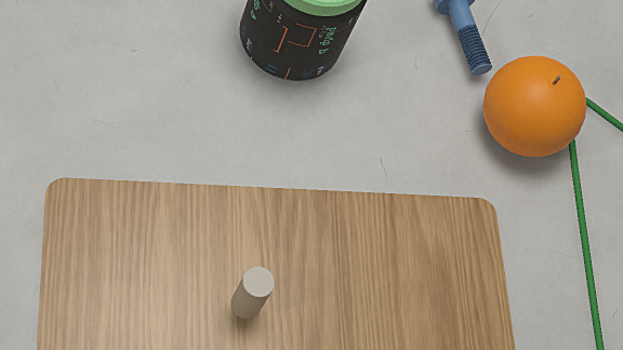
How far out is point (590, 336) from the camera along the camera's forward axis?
76.2cm

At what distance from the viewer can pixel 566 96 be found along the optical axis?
762 millimetres

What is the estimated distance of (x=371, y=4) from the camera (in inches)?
32.94

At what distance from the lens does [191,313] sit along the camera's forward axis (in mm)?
702

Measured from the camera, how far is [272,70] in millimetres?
779

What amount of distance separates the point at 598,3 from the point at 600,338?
28.0cm

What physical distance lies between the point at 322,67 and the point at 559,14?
0.703ft

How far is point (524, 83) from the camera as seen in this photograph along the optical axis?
762 millimetres

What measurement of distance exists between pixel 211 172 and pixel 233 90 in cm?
6.5

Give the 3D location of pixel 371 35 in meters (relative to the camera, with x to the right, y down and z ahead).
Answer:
(0.044, -0.103, 0.825)

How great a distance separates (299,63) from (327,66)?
28 millimetres

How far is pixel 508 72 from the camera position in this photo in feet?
2.536

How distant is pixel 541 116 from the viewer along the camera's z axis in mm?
758

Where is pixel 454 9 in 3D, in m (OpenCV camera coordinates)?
(0.105, -0.122, 0.828)

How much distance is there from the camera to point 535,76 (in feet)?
2.506

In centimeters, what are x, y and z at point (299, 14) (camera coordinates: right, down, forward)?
(-0.8, -10.3, 71.9)
